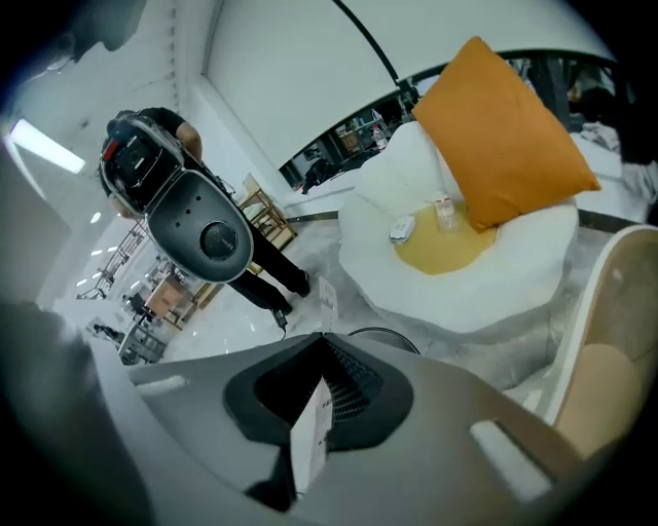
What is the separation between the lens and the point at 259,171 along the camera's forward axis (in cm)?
183.2

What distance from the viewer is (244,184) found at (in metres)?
2.400

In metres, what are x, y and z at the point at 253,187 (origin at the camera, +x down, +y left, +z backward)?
(-1.161, 1.168, -2.256)

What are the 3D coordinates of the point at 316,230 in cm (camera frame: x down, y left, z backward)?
(-31.4, 10.8, -167.6)

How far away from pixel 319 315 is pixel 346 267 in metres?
0.341

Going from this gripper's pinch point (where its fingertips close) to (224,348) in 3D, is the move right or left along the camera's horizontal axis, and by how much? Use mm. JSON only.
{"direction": "left", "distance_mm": 824}

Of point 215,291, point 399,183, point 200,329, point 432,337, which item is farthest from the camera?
point 215,291

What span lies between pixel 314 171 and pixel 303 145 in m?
0.275

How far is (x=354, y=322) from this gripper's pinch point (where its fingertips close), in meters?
0.623

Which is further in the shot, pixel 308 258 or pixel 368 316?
pixel 308 258

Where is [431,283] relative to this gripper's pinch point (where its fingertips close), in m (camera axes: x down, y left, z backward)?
(0.018, -0.323, -0.309)

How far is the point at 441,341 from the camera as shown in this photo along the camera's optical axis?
0.419 metres

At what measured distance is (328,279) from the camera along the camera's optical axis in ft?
3.201

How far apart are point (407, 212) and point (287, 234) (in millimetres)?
1435

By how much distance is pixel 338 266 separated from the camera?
1.017 meters

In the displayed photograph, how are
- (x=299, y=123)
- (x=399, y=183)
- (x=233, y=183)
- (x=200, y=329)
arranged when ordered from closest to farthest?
(x=399, y=183)
(x=299, y=123)
(x=200, y=329)
(x=233, y=183)

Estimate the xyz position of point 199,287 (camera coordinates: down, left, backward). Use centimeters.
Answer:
(48.2, 218.9, -226.2)

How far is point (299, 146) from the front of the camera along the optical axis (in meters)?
1.358

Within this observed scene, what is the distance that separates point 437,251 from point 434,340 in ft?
1.005

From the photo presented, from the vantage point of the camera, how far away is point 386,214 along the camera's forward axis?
0.653m

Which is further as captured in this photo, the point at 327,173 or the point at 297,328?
the point at 327,173

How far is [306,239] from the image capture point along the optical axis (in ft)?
5.315

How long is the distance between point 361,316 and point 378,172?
67.1 centimetres

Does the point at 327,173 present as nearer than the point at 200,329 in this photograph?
Yes

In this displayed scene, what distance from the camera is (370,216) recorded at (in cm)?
65.3

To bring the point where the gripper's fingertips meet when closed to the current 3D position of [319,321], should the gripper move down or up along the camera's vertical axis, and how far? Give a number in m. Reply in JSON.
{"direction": "down", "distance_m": 0.268}

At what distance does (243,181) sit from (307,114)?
181.8cm
